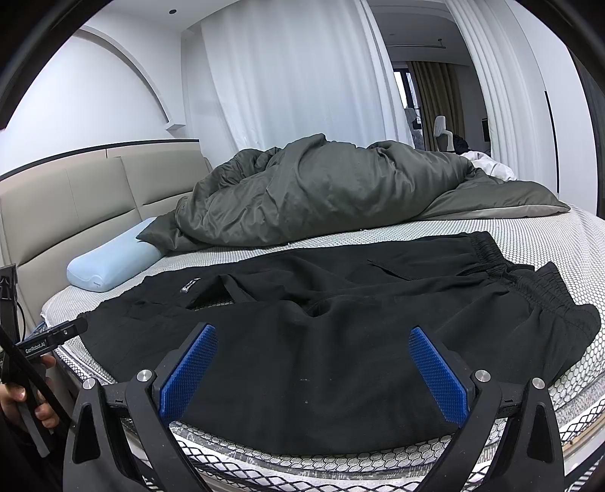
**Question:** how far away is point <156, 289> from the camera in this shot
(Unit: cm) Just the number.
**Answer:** 46.7

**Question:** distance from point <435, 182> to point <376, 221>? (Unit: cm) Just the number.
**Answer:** 24.6

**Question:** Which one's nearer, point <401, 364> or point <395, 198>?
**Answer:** point <401, 364>

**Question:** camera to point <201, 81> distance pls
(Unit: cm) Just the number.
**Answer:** 190.6

